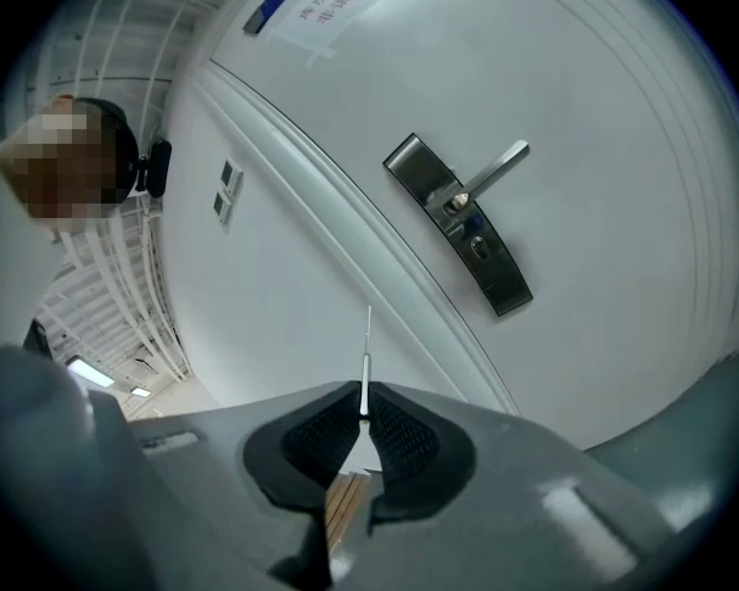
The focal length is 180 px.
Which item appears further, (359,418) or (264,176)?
(264,176)

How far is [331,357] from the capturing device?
0.515m

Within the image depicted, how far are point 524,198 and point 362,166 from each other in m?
0.259

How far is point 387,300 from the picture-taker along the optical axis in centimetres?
34.3

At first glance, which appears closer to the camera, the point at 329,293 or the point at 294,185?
the point at 294,185

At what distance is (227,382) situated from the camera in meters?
1.192

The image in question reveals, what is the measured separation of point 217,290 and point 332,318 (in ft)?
2.009

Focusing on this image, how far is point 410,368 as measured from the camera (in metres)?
0.416

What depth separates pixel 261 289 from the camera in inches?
20.24

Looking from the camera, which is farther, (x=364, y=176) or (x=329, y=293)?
(x=329, y=293)

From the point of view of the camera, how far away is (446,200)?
243 mm

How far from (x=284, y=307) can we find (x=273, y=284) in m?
0.073

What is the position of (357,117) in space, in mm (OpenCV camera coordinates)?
(-19, -295, 232)

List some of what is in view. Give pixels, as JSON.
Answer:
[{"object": "key", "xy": [367, 357]}, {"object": "person", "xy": [99, 146]}]

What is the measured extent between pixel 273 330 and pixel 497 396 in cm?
68.0

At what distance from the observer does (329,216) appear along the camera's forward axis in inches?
12.39

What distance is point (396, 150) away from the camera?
0.239 m

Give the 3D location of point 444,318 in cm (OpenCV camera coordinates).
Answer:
(14.1, 4.4, 33.1)
